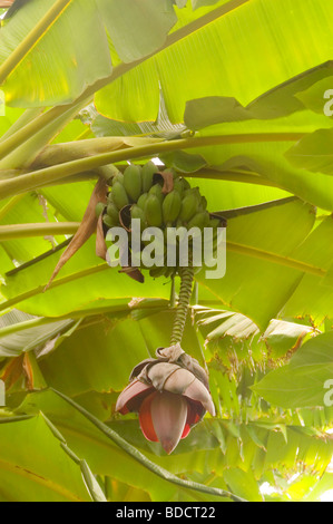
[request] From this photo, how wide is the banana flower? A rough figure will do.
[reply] 0.2 meters
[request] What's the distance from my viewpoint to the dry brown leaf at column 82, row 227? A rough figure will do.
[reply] 2.1 meters
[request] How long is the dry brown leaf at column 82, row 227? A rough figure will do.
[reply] 0.3 meters
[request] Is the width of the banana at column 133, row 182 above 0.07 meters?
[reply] no
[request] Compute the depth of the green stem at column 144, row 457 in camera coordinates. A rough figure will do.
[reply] 2.2 meters
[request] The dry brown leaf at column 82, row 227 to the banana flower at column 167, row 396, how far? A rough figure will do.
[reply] 0.4 meters
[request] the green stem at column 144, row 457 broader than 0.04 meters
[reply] no
